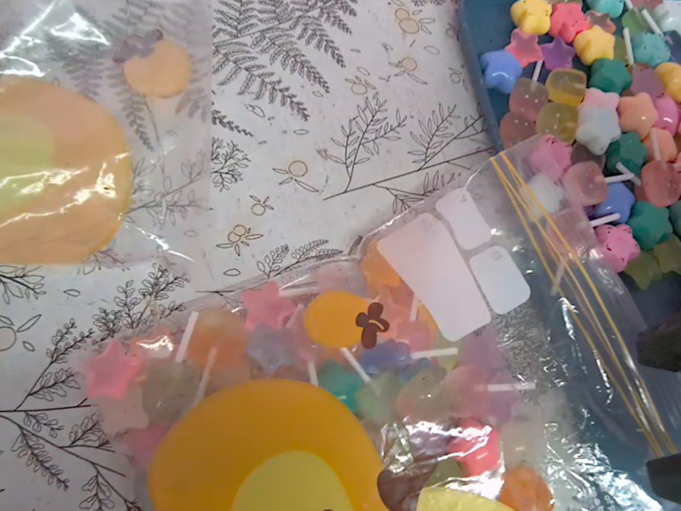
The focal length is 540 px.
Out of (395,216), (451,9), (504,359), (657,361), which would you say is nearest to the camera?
(657,361)

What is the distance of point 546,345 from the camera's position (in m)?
0.230

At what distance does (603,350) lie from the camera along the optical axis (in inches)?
8.68

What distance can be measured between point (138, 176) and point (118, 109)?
0.032m

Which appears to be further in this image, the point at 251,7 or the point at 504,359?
the point at 251,7

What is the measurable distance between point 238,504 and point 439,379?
0.285 feet

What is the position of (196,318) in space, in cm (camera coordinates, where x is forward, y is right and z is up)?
(22.1, -5.6, -2.4)

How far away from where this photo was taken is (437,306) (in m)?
0.225

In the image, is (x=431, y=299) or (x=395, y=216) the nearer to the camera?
(x=431, y=299)

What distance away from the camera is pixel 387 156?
26.6 centimetres

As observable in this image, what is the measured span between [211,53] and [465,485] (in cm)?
21.6

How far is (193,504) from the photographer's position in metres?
0.181

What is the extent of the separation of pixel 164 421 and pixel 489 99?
0.214 meters

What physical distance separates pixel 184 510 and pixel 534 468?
137mm

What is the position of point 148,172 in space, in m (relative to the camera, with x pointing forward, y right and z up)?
(0.244, -0.081, 0.032)

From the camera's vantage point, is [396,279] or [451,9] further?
[451,9]

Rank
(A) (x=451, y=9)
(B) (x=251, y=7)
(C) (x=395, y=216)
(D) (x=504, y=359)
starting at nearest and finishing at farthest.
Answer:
(D) (x=504, y=359)
(C) (x=395, y=216)
(B) (x=251, y=7)
(A) (x=451, y=9)

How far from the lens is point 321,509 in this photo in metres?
0.180

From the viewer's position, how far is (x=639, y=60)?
0.986 feet

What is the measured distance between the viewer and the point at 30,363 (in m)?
0.211

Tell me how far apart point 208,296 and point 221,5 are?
141mm

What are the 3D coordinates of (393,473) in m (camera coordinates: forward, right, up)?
(0.189, 0.020, -0.074)

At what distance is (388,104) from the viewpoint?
0.276m
